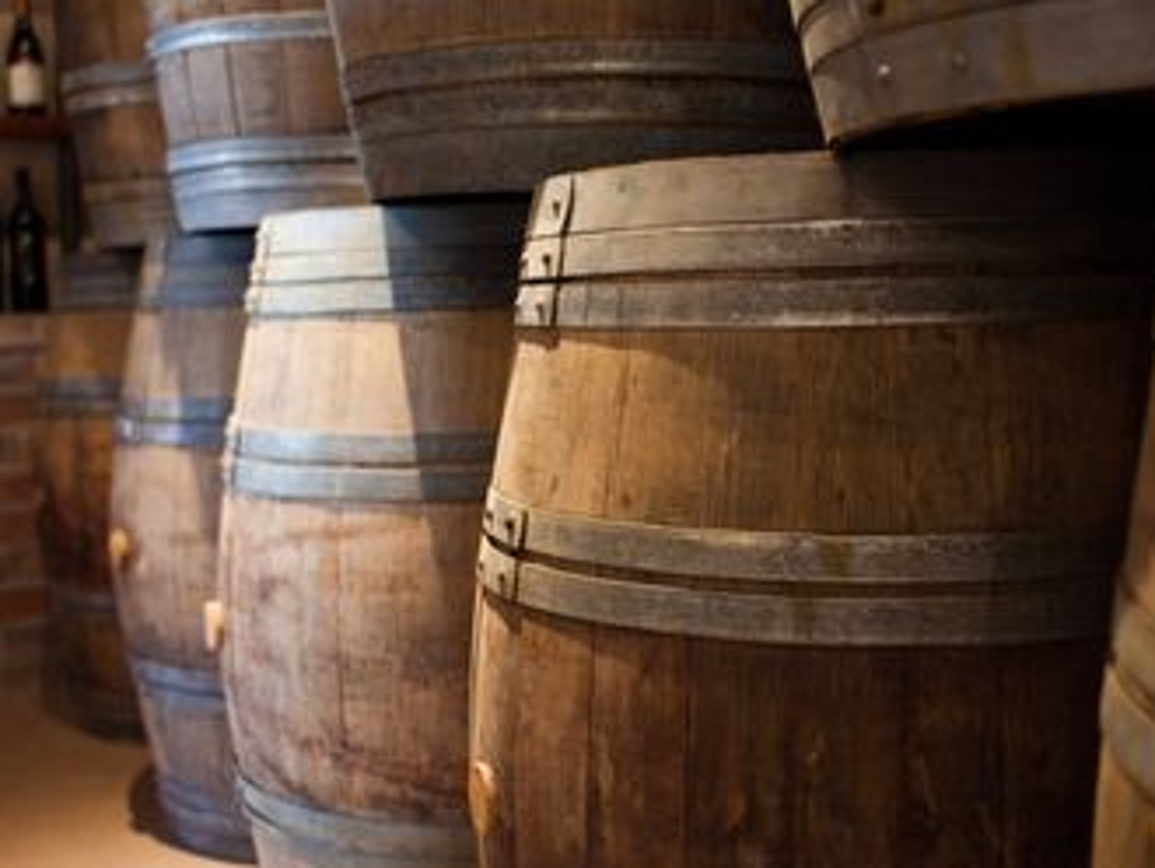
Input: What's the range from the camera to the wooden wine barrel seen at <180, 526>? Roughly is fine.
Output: 11 ft
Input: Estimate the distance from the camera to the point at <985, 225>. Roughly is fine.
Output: 7 ft
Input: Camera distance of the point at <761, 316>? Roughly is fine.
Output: 7 ft
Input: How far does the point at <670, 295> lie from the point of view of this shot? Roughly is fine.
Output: 7 ft
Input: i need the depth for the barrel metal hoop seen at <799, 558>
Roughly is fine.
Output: 7 ft
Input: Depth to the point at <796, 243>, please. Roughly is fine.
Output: 7 ft
